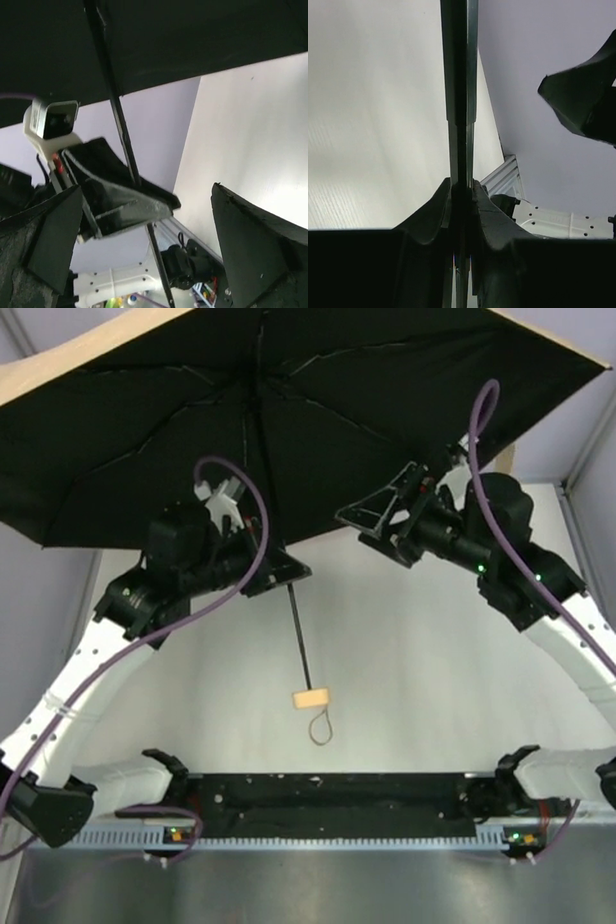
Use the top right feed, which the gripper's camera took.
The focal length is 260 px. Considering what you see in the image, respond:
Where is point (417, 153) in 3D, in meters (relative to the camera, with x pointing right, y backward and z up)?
(-0.098, -0.562, 0.001)

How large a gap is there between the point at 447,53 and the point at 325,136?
40.9 cm

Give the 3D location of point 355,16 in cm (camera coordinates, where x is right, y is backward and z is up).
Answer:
(-19.5, -45.9, 25.3)

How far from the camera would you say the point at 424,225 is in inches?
3.26

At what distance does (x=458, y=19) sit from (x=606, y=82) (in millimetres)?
201

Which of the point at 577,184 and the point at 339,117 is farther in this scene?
the point at 577,184

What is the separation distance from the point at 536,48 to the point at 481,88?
0.643 feet

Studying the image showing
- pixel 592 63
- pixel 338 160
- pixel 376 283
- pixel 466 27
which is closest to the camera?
pixel 376 283

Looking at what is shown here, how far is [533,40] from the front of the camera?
73.3 centimetres

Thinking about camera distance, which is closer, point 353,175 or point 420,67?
point 353,175

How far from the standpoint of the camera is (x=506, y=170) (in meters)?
0.856

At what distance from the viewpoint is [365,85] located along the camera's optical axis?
47.0 centimetres

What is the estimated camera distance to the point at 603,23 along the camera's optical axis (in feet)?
2.055

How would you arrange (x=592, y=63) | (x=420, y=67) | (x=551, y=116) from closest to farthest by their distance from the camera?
(x=592, y=63)
(x=420, y=67)
(x=551, y=116)

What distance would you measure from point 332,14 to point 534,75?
0.557 m

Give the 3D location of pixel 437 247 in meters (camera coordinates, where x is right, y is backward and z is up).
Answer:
(-0.007, -0.071, -0.026)

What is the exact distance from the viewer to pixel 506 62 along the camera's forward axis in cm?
80.0

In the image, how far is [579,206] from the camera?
85.1 cm

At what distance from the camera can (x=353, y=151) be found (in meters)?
0.448

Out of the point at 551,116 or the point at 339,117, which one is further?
the point at 551,116

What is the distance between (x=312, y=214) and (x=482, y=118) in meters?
0.513

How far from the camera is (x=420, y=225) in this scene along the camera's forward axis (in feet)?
0.274

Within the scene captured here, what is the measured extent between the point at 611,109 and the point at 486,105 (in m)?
0.578
